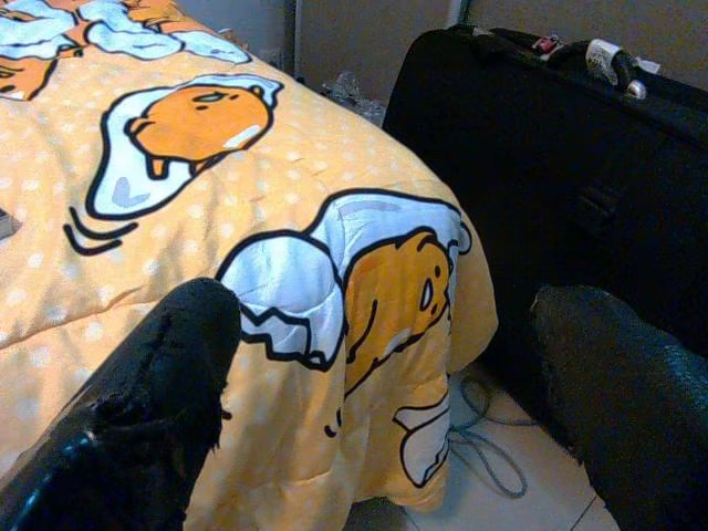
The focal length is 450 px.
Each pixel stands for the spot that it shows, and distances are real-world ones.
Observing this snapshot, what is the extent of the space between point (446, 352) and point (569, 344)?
1.297 feet

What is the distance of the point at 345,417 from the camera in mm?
387

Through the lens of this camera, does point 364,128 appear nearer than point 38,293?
No

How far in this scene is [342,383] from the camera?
0.354 m

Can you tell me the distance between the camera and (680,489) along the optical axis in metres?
0.061

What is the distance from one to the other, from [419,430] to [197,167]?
0.360 metres

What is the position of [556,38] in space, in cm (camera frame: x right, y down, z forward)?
(37.0, -40.4, 81.9)

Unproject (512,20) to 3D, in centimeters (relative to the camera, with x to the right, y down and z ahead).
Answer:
(32.8, -49.5, 92.8)

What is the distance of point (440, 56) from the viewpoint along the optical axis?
819 millimetres

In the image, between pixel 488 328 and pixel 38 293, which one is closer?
pixel 38 293

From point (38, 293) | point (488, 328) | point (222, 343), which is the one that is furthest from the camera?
point (488, 328)

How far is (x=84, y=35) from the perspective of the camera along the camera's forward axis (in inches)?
21.04

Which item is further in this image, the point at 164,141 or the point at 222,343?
the point at 164,141

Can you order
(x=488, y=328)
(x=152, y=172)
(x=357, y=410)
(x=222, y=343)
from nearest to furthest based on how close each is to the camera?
(x=222, y=343)
(x=152, y=172)
(x=357, y=410)
(x=488, y=328)

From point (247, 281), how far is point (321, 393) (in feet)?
0.346

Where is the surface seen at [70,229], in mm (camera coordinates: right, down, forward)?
(-176, -19, 279)

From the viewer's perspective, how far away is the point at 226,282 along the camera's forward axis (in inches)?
11.59

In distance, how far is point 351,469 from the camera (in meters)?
0.423

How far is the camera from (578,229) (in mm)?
674

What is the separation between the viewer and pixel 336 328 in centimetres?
33.7

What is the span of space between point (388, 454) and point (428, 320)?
183 mm

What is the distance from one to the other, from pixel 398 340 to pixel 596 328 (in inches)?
13.13

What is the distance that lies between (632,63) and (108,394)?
80.8cm
